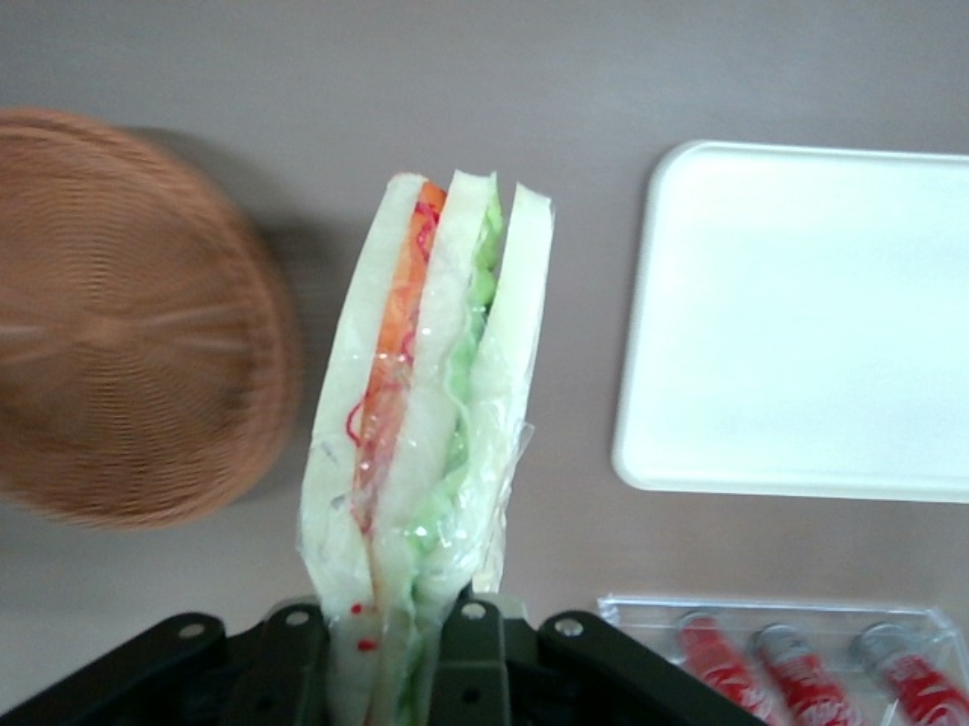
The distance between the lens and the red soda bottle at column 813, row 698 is 464 millimetres.
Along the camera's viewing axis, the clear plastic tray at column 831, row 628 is 533 millimetres out.
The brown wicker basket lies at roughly 435 millimetres from the camera.
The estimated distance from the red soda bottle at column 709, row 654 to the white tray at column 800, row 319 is 292 millimetres.
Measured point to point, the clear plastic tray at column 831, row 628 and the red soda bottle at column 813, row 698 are 92 millimetres apart.
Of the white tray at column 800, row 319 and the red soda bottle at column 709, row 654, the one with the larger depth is the red soda bottle.
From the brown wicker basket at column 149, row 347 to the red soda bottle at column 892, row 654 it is 669 millimetres.
